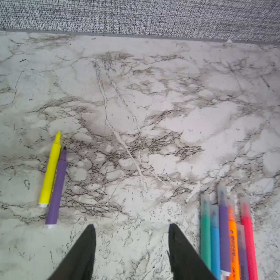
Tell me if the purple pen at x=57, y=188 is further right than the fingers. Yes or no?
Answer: no
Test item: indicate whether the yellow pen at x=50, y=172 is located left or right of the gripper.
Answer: left
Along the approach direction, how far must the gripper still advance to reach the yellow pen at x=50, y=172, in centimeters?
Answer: about 14.5 centimeters
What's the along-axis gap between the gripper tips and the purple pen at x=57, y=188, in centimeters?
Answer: about 12.8 centimeters
